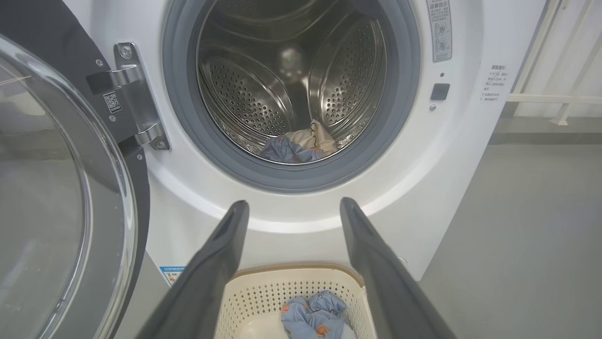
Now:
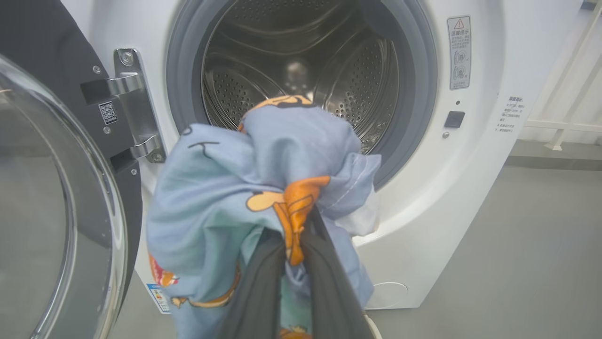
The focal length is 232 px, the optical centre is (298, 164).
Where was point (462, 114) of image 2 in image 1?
[446, 86]
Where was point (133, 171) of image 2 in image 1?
[139, 156]
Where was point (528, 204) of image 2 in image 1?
[532, 179]
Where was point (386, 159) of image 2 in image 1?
[375, 137]
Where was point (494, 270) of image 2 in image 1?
[495, 243]
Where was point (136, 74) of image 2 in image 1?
[135, 66]
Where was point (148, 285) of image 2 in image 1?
[161, 268]
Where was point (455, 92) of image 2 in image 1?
[439, 64]
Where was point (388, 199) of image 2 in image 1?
[382, 174]
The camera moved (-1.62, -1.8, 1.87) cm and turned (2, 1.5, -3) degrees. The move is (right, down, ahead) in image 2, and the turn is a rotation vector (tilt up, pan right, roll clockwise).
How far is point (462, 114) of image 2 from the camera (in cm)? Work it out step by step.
Same point in image 1: (446, 86)
Lens distortion: small
Corrected for the turn = (446, 86) rotated by (-2, -1.5, 3) degrees = (440, 104)
Shift in x = 440 - 462 = -22 px
Pixels from centre = 440 - 298 = 142 px
Depth = (focal length * move right - pixels from centre * move ahead) / shift = (232 * (-1.62) - 142 * 1.87) / (-22) = (-375.84 - 265.54) / (-22) = -641.38 / (-22) = 29.2 cm
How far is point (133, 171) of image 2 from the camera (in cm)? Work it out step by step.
Same point in image 1: (139, 156)
Lens distortion: small
Corrected for the turn = (139, 156) rotated by (-2, -1.5, 3) degrees = (131, 155)
Shift in y = 155 - 171 = -16 px
Pixels from centre = 155 - 164 = -9 px
Depth = (focal length * move down - pixels from centre * move ahead) / shift = (232 * (-1.8) - (-9) * 1.87) / (-16) = (-417.6 - (-16.83)) / (-16) = -400.77 / (-16) = 25.0 cm
